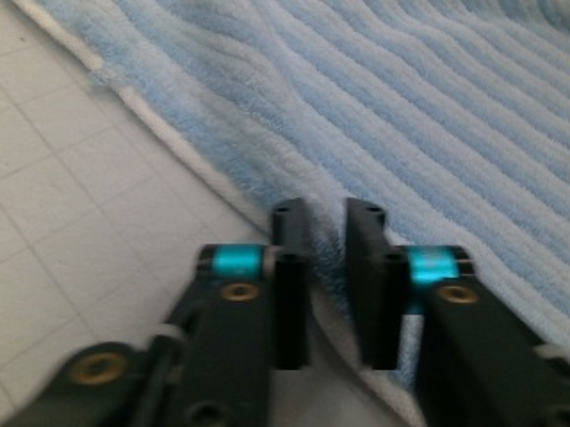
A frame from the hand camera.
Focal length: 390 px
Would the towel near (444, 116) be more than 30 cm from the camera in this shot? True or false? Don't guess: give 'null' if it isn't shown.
False.
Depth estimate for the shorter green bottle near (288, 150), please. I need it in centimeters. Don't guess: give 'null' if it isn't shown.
null
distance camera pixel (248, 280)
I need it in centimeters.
Somewhere near 7.0 cm.
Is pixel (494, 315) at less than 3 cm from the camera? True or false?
False.
